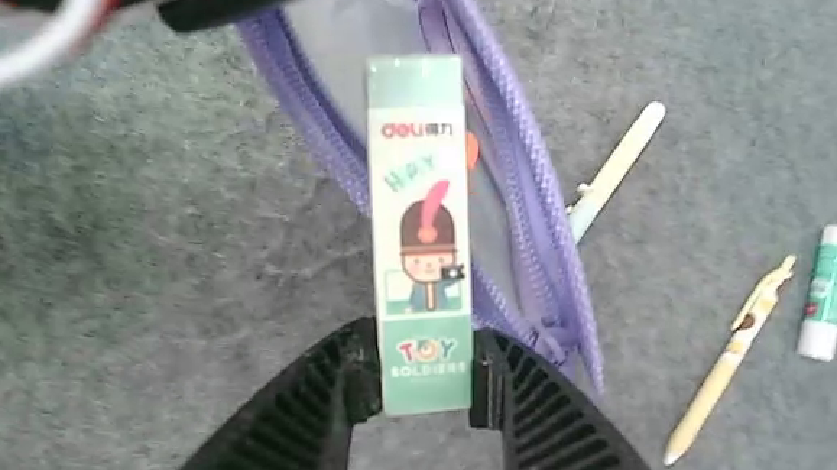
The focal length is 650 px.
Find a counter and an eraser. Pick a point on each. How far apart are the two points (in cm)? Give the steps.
Counter: at (143, 253), depth: about 28.1 cm
Eraser: at (421, 253), depth: about 12.6 cm
Difference across the image: about 12.6 cm
Depth difference = 28.1 - 12.6 = 15.5 cm
Distance = sqrt(difference across the image^2 + depth difference^2) = sqrt(12.6^2 + 15.5^2) = 20.0 cm
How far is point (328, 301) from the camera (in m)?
0.310
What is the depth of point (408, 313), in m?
0.126
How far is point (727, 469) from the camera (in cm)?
39.6
